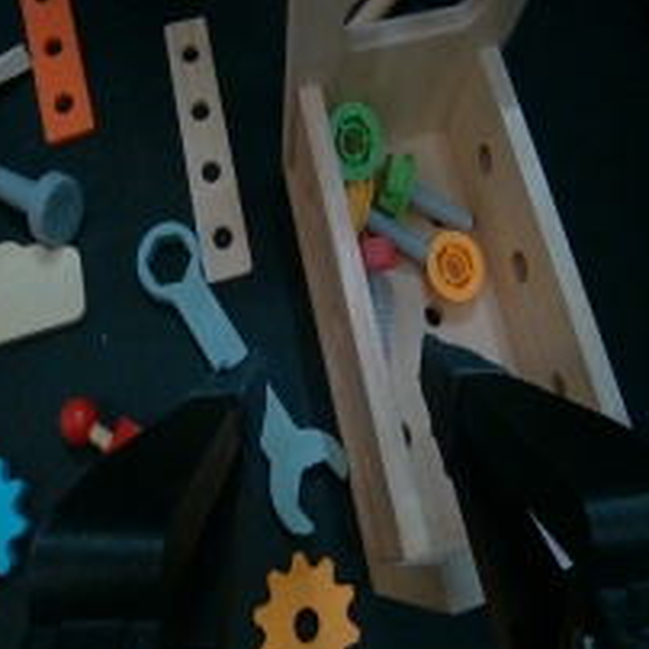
Could you tell me how far apart pixel x=322, y=271 and the orange nut seen at x=457, y=271 really are? Reply in plain English. Looks like 84 millimetres.
Tell me how far it is between the orange gear seen at x=306, y=624 and pixel x=59, y=589. Reply in plain English. The distance is about 217 millimetres.
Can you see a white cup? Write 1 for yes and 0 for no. 0
From the camera, how far is pixel x=634, y=24? Reply in plain English. Maybe 384 millimetres.
Find the toolbox. Give the pixel, then the depth in mm. x=531, y=319, 277 millimetres
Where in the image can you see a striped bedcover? I can't see the striped bedcover here.
Camera distance of the green nut seen at x=355, y=133? Reply in plain English. It's 276 millimetres away.
How far is pixel x=444, y=139 from me, looking through this camera? Reply in plain English. 331 millimetres.
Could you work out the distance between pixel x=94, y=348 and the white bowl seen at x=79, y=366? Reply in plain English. I can't see the white bowl here.
